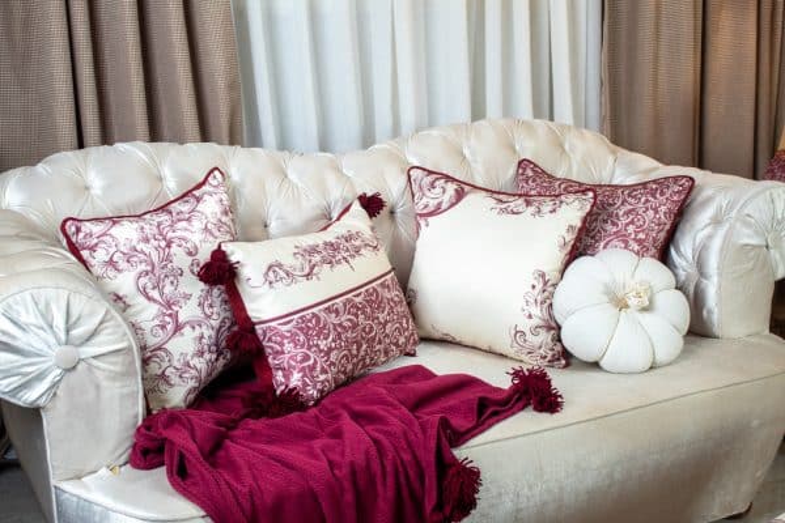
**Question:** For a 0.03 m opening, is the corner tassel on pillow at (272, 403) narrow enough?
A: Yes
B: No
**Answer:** B

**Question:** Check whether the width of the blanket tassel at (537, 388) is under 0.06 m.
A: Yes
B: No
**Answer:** B

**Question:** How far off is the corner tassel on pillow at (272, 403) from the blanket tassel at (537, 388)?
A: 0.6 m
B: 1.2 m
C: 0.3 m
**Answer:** A

